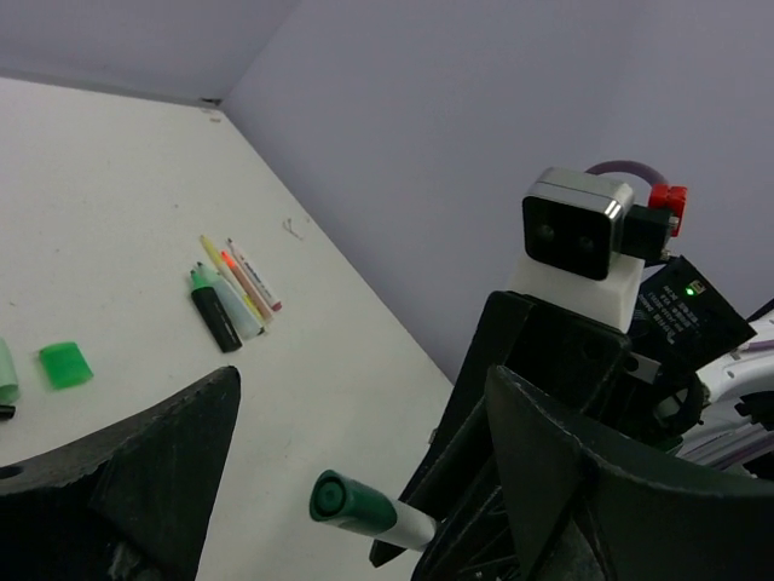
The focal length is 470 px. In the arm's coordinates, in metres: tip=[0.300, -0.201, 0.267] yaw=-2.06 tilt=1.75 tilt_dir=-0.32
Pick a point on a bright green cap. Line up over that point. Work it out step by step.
Bright green cap: pixel (65, 366)
Where the gripper would land: below the image
Error right in the image ≈ -0.077 m
Error up in the image ≈ 0.145 m
Image right, in the arm's axes = (cos(yaw), sin(yaw)) = (cos(-2.06), sin(-2.06)) = (-0.470, -0.883)
Image up, in the arm's axes = (-sin(yaw), cos(yaw)) = (0.883, -0.470)
Move = error right × image right + error up × image up = -0.077 × (-0.470, -0.883) + 0.145 × (0.883, -0.470) = (0.164, 0.000) m
New position = tip + move = (0.300, -0.201) + (0.164, 0.000) = (0.464, -0.201) m
Distance to move = √(0.164² + 0.000²) = 0.164 m
Already lined up (within 0.02 m)? 0.164 ≥ 0.02, so no
